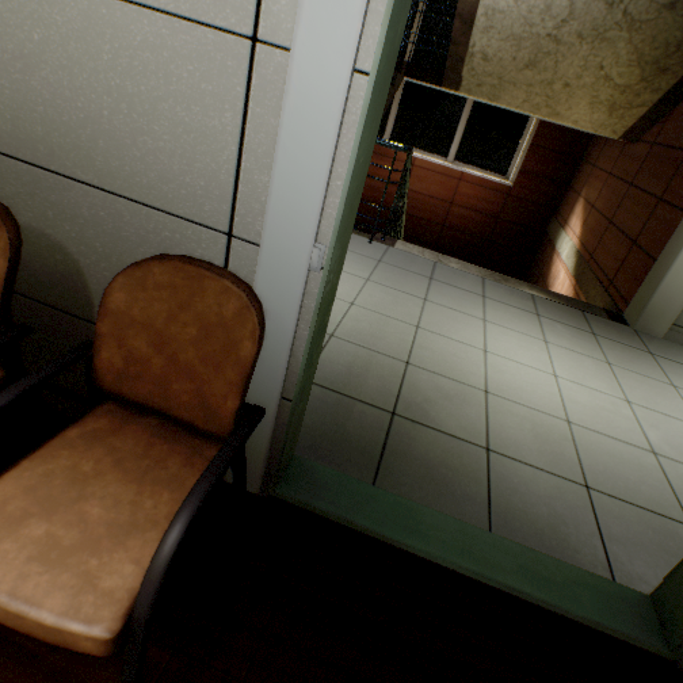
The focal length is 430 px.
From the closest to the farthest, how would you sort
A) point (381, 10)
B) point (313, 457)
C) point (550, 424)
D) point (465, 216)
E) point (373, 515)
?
1. point (381, 10)
2. point (373, 515)
3. point (313, 457)
4. point (550, 424)
5. point (465, 216)

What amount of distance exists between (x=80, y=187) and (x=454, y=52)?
535 cm

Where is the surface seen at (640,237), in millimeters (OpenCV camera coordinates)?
(3253, -1130, 4505)

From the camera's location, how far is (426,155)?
8.55 m

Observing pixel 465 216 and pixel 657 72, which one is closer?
pixel 657 72

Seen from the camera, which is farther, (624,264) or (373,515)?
(624,264)

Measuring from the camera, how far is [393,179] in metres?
8.82

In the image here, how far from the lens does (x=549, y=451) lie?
229 cm

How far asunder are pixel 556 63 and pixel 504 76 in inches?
26.1

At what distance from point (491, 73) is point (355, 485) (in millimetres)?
5542

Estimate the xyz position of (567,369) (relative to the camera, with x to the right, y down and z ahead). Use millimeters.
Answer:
(1632, 194, 3086)

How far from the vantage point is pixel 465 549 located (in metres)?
1.67

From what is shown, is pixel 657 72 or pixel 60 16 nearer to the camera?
pixel 60 16

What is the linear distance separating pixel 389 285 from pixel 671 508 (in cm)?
229

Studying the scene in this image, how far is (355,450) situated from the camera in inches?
78.3

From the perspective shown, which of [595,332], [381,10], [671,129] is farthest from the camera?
[671,129]

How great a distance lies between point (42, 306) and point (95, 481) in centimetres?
82

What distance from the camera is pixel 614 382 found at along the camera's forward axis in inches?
121

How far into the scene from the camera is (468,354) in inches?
115

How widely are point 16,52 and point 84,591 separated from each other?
52.7 inches

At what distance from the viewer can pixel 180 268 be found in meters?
1.13

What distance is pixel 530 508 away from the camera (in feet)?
6.37

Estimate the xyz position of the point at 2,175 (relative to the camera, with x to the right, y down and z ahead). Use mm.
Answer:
(-1050, -518, 1353)
